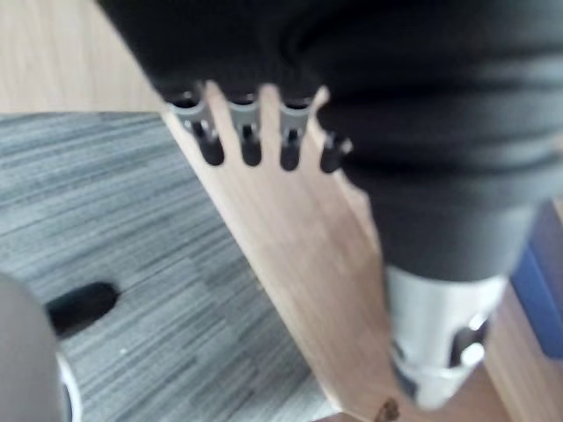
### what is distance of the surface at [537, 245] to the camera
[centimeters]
About 36.2 cm from the camera.

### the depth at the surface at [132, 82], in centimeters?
Estimated at 45.9 cm.

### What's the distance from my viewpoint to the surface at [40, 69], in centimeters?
Roughly 37.1 cm from the viewpoint.

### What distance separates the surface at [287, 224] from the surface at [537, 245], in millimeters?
458 mm or so.

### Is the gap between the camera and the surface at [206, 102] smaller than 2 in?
No.

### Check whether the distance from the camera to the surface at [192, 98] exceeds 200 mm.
No.

